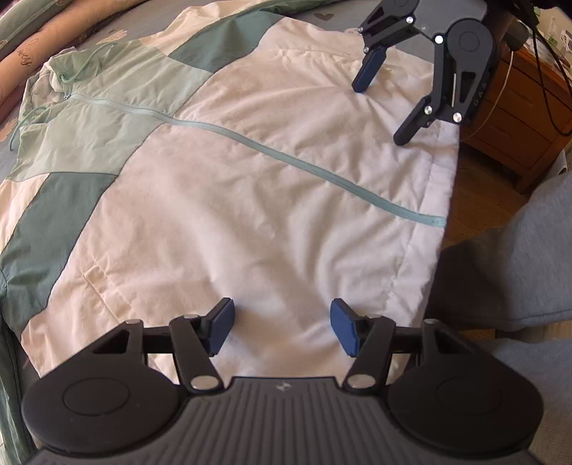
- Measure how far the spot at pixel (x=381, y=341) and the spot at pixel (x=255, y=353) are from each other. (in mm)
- 84 millimeters
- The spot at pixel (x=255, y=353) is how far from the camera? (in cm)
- 14.3 centimeters
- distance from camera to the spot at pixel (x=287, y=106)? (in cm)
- 22.1 centimeters
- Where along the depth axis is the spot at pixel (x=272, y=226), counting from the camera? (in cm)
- 17.4 centimeters
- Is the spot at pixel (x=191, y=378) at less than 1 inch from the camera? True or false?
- False
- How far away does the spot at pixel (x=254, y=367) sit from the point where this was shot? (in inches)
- 5.5 inches
